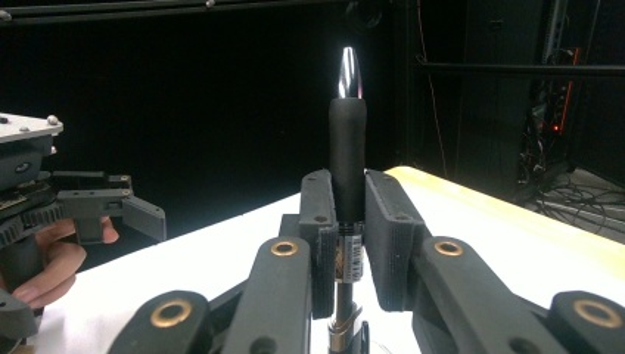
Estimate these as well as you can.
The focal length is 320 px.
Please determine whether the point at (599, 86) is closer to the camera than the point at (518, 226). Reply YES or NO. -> NO
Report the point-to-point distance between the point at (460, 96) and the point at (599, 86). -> approx 0.69 meters
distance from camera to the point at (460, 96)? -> 1.45 meters.
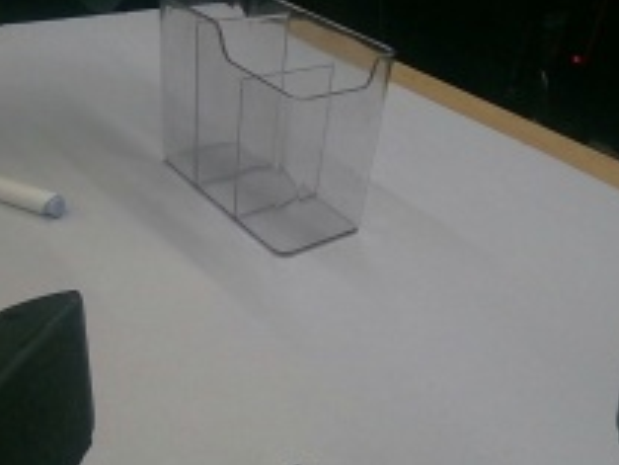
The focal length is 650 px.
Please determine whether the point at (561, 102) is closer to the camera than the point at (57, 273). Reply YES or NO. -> NO
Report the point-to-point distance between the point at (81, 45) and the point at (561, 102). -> approx 1.85 meters
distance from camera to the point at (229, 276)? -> 0.32 meters.
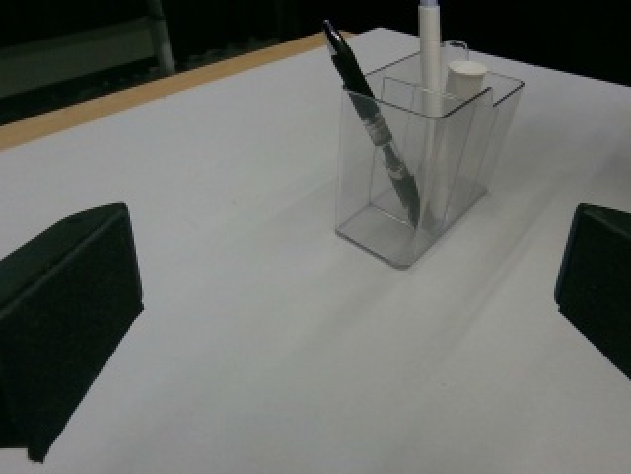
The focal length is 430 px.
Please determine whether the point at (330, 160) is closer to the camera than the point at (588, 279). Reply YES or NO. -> NO
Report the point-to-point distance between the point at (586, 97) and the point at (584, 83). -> approx 0.05 meters
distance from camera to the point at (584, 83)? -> 0.52 meters.
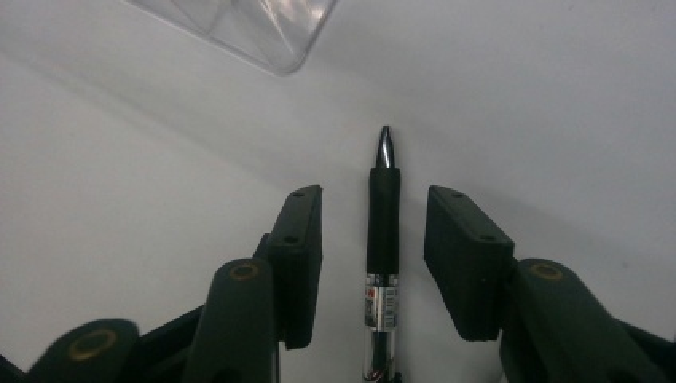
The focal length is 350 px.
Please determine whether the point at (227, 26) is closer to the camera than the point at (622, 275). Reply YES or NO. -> NO
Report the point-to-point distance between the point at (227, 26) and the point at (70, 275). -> approx 0.13 meters
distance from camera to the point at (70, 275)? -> 0.15 meters.
